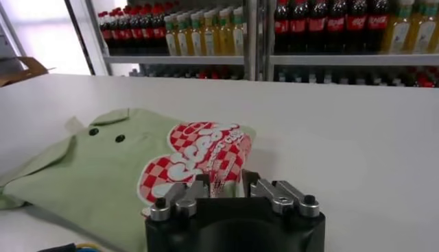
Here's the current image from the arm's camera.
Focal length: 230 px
From the camera, how far is the point at (329, 179)? -> It's about 0.27 meters away.
From the camera, how far is the fabric at (116, 171)? -> It's about 0.26 meters away.
From the camera, how far is the point at (21, 48)? -> It's about 2.57 meters away.
From the camera, how far is the point at (141, 91)? -> It's about 0.57 meters away.
From the camera, how far is the point at (69, 35)? -> It's about 2.25 meters away.
From the camera, how far is the point at (21, 63)? -> It's about 2.64 meters away.
